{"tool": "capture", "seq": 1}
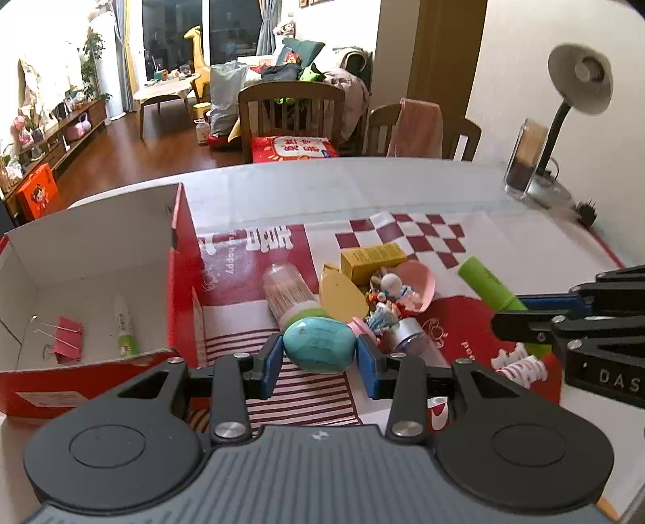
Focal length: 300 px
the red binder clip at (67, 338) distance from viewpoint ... 0.240 metres.
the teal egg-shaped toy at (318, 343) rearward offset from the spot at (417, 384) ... 0.064 metres.
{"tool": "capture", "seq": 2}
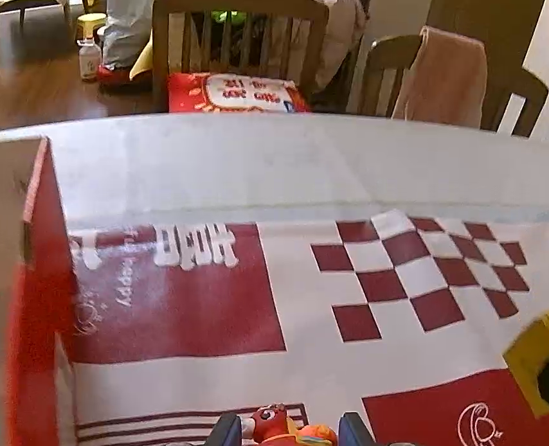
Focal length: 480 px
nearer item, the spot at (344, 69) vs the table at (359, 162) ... The table at (359, 162).
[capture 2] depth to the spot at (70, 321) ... 0.278 metres.
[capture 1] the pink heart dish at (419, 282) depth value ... 0.332 metres.
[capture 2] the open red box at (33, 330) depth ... 0.177 metres.
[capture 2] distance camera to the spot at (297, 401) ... 0.262 metres.
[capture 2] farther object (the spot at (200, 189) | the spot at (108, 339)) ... The spot at (200, 189).
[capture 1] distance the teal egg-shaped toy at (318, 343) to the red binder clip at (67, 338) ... 0.294 metres.
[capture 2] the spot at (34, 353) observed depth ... 0.171 metres.
